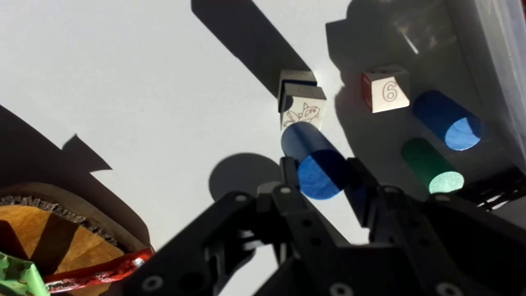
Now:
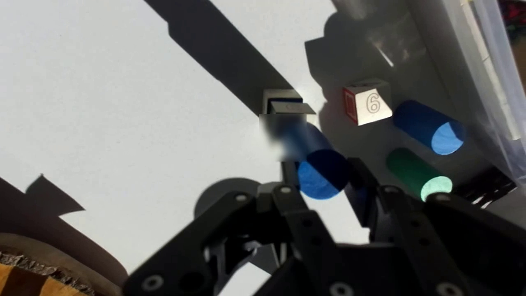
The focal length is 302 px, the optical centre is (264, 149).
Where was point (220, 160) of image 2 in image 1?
[235, 135]
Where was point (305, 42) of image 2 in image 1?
[327, 24]
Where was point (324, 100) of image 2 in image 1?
[342, 84]
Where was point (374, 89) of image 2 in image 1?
[392, 77]
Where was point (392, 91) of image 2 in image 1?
[412, 79]
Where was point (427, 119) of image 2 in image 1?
[445, 112]
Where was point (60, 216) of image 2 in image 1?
[90, 172]
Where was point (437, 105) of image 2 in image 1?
[462, 97]
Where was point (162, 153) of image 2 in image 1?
[181, 124]
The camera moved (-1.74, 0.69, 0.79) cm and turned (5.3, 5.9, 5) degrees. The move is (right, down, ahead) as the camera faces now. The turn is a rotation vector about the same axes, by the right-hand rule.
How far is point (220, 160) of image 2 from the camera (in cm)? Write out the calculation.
In image 1: (235, 135)
Lens distortion: small
Without the rotation = (235, 135) rotated by (-5.3, -5.9, -5) degrees = (203, 167)
Shift in x = 203 − 220 = -17 px
Pixels from centre = 203 − 264 = -61 px
Depth = (focal length × move right − pixels from centre × move ahead) ÷ shift = (302 × (-1.74) − (-61) × 0.79) ÷ (-17) = (-525.48 − (-48.19)) ÷ (-17) = -477.29 ÷ (-17) = 28.1 cm
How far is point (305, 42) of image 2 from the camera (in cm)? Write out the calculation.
In image 1: (327, 24)
Lens distortion: small
Without the rotation = (327, 24) rotated by (-5.3, -5.9, -5) degrees = (284, 54)
Shift in x = 284 − 305 = -21 px
Pixels from centre = 284 − 264 = 20 px
Depth = (focal length × move right − pixels from centre × move ahead) ÷ shift = (302 × (-1.74) − 20 × 0.79) ÷ (-21) = (-525.48 − 15.8) ÷ (-21) = -541.28 ÷ (-21) = 25.8 cm
